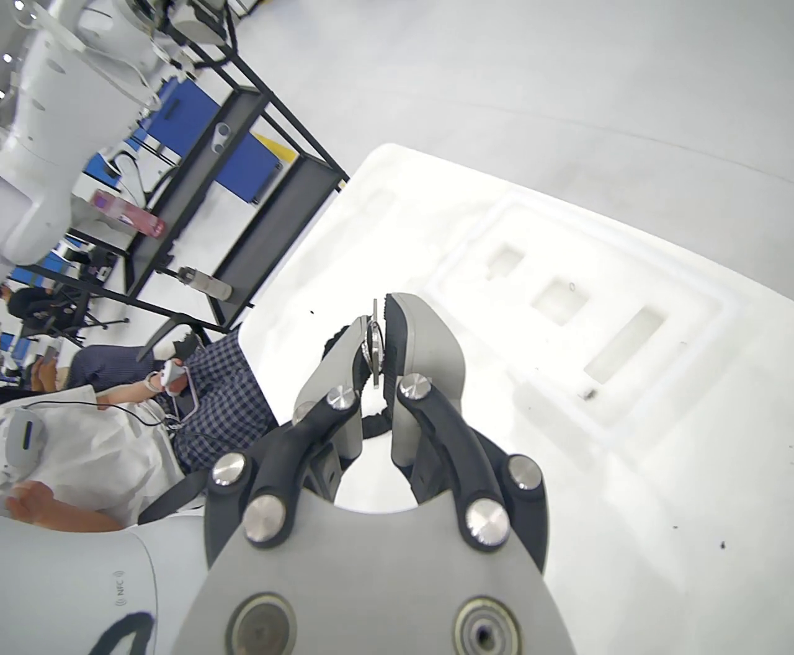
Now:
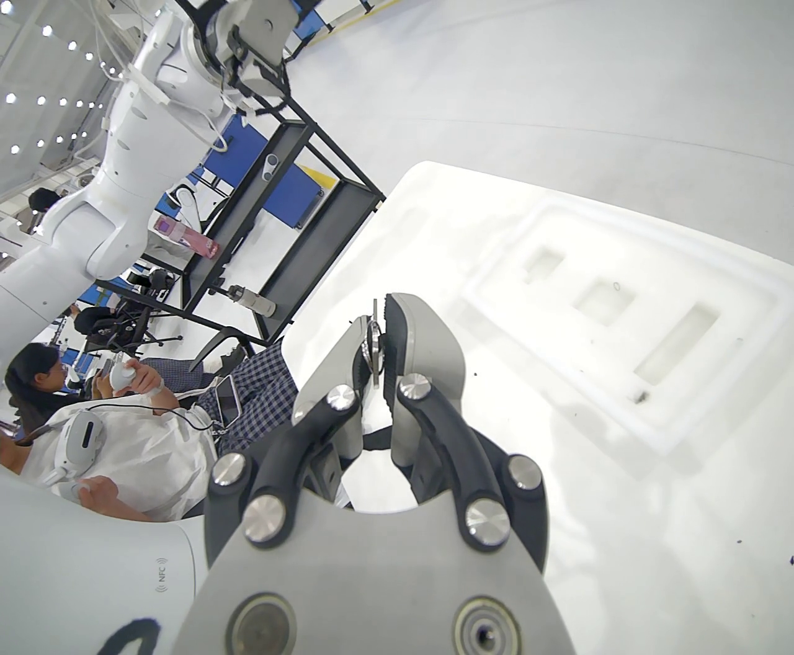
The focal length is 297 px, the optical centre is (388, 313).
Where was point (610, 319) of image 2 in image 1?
[565, 319]
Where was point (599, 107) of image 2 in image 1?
[563, 95]
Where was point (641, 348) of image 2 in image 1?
[592, 348]
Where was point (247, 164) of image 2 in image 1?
[196, 132]
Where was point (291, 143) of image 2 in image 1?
[245, 112]
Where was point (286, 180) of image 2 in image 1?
[240, 151]
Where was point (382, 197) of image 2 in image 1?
[344, 176]
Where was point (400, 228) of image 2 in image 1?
[363, 214]
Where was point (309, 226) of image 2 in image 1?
[266, 202]
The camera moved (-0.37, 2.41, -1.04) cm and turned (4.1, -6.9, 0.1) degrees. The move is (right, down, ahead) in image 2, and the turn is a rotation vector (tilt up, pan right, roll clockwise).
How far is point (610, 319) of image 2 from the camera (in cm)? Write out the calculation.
Match in image 1: (565, 319)
Lens distortion: too large to triangulate
Estimated depth ≈ 33.2 cm
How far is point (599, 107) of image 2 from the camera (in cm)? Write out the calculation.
Match in image 1: (563, 95)
Lens distortion: too large to triangulate
Estimated depth ≈ 112.4 cm
